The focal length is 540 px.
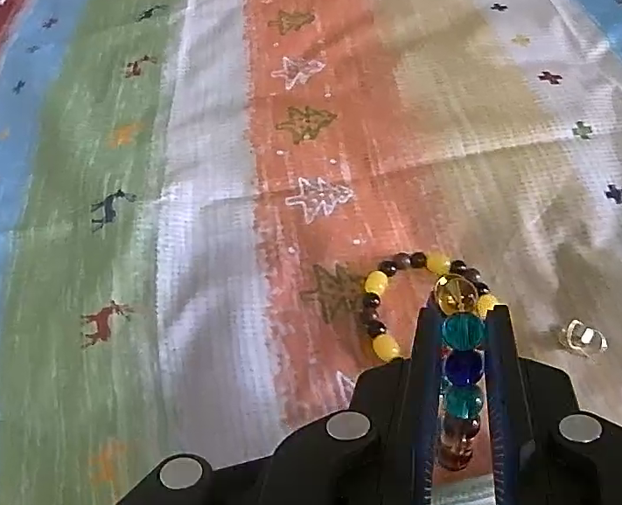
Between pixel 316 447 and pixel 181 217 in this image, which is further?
pixel 181 217

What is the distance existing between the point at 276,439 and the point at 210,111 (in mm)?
249

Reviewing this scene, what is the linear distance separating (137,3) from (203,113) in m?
0.208

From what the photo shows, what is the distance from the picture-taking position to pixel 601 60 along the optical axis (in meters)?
0.382

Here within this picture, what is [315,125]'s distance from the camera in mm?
378

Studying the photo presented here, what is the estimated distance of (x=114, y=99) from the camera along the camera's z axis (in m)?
0.419

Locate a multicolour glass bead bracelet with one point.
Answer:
[464,366]

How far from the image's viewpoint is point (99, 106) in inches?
16.39

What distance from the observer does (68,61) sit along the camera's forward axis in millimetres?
458

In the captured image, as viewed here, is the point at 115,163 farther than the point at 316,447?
Yes

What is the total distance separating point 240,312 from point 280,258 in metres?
0.042

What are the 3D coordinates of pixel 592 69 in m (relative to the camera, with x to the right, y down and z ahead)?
(0.226, -0.150, 0.377)

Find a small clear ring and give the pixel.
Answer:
(580,340)

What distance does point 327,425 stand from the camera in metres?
0.084

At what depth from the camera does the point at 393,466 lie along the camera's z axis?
0.076 metres

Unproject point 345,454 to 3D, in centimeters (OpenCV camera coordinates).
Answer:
(0.4, 3.0, 7.6)

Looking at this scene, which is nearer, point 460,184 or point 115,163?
point 460,184

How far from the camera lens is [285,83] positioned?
1.333 feet

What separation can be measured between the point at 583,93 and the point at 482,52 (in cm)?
9.0

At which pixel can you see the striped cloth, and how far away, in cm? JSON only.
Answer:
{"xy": [366, 73], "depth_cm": 40.2}
